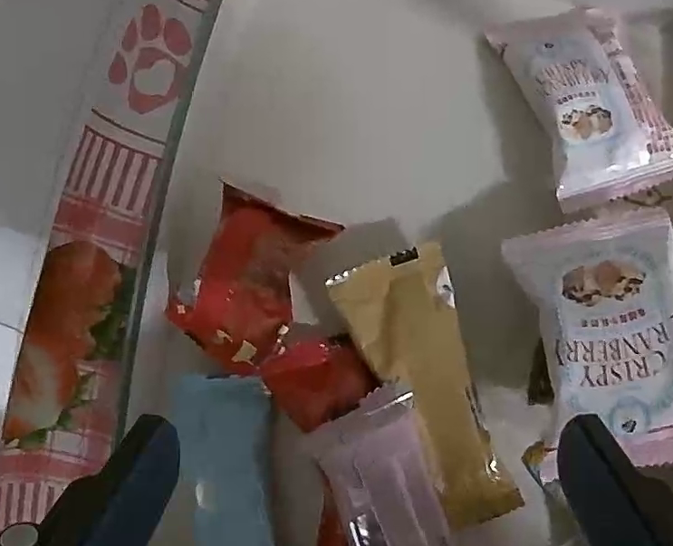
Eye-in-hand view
Is the pink packet @ 395,526 more remote from the camera than pixel 475,257?
Answer:
no
how far is it the blue packet @ 230,509 to pixel 199,116
Measure in inches.
Answer:
around 6 inches
What's the distance to the gold stick packet @ 417,381 from the camera position, in inches?
Answer:
around 7 inches
What distance is there between the gold stick packet @ 417,381 and the pink packet @ 395,526, in inches?
Answer:
around 2 inches
In this picture, how far from the camera is the blue packet @ 230,509, in inches?
Answer:
around 7 inches
distance camera pixel 504,455
Measure in inches.
Answer:
around 7 inches
What depth would a depth sensor at the camera report for pixel 572,257, in inches?
Answer:
around 6 inches
